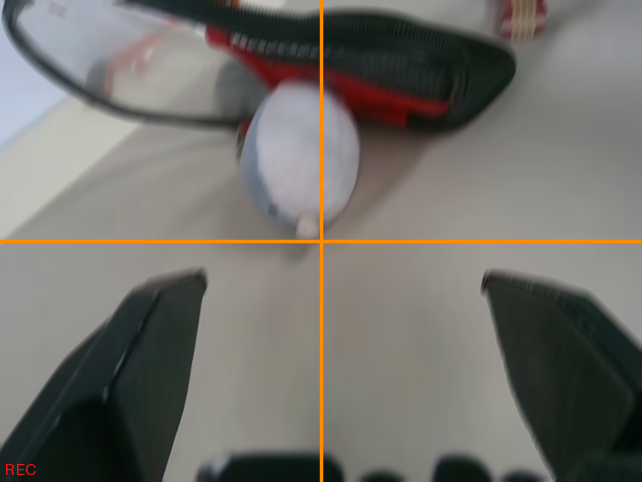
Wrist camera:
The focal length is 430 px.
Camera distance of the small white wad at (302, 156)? 22 centimeters.
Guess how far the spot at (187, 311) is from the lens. 9 centimeters.
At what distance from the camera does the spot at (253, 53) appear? 22 centimeters.
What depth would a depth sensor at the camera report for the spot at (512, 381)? 9 centimeters.
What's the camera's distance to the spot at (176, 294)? 8 centimeters.
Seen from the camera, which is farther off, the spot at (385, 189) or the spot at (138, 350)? The spot at (385, 189).
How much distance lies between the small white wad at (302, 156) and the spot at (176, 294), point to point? 15 centimeters.
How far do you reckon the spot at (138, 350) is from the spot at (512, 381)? 7 centimeters.
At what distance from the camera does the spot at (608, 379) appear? 6 centimeters.
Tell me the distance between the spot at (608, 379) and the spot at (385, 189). 21 centimeters.
